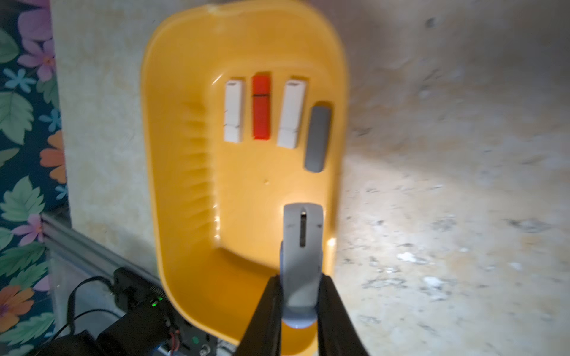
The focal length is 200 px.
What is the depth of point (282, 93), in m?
0.183
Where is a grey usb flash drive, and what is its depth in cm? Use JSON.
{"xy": [302, 243], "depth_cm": 8.3}
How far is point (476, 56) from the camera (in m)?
0.139
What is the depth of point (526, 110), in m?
0.135
